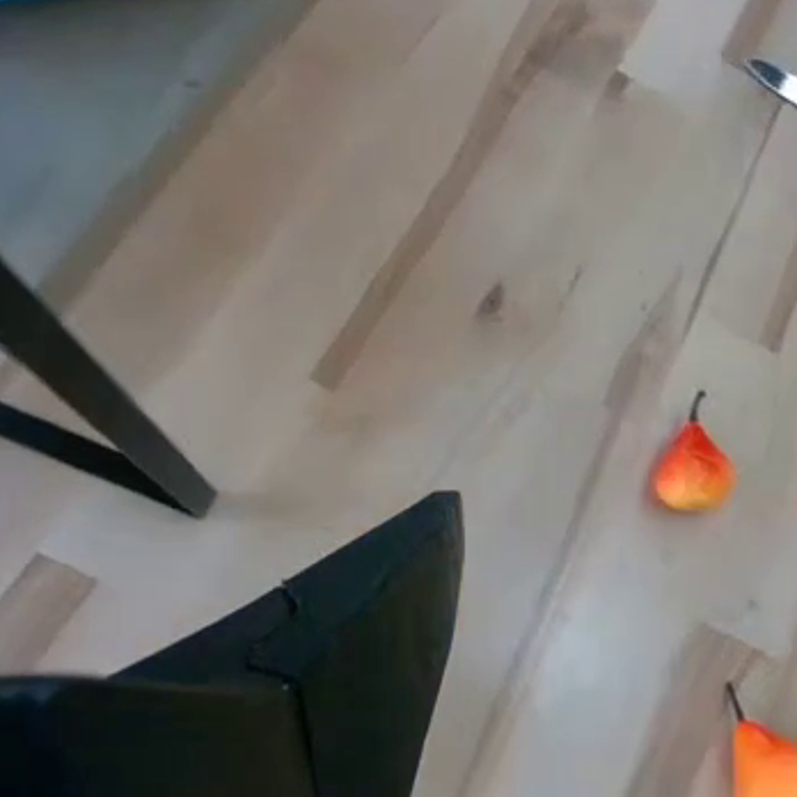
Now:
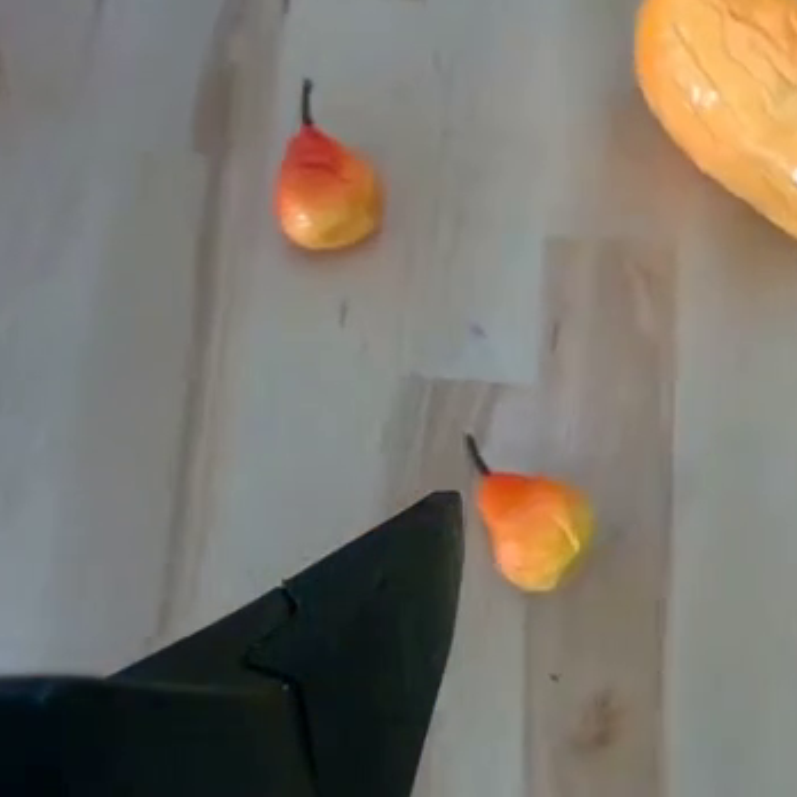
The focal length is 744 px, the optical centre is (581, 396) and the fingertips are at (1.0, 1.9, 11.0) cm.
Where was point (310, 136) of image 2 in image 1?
[695, 430]
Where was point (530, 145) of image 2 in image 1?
out of view
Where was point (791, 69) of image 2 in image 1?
out of view
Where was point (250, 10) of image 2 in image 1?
[663, 325]
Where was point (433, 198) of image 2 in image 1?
[748, 495]
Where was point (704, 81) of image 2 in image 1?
out of view
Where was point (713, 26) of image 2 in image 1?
out of view
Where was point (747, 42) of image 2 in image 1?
out of view
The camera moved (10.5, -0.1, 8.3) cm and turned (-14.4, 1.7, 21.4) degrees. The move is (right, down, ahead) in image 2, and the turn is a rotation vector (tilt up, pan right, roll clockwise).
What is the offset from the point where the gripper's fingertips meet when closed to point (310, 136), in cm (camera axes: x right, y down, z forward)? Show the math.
Same point in image 1: (695, 430)
Lens distortion: small
Corrected for the turn = (695, 430) rotated by (14.4, -1.7, -21.4) degrees = (645, 204)
Disparity in x = 645 - 310 = 335 px
Pixels from centre = 645 - 581 = 64 px
Depth = (focal length · move right - pixels from centre · move ahead) / disparity = (744 · 10.5 - 64 · 8.3) / 335 = (7812 - 531.2) / 335 = 7280.8 / 335 = 21.7 cm
Right of the camera ≈ -8.0 cm
Down from the camera ≈ -7.7 cm
From the fingertips = (right, down, depth) - fingertips = (-8.0, -7.7, 21.7) - (1.0, 1.9, 11.0) = (-9.0, -9.6, 10.7) cm
If I closed now, would that point be between the fingertips? no
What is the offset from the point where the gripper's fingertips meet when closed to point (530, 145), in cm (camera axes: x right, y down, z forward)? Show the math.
Same point in image 1: out of view, so can't triangulate
Estimated depth ≈ 24.1 cm
Right of the camera = (x - centre x) · depth / focal length = (530 - 581) · 24.1 / 744 = -1.7 cm
Down from the camera = (y - centre y) · depth / focal length = (145 - 396) · 24.1 / 744 = -8.1 cm
From the fingertips = (right, down, depth) - fingertips = (-1.7, -8.1, 24.1) - (1.0, 1.9, 11.0) = (-2.7, -10.0, 13.1) cm
If I closed now, would that point be between the fingertips? no
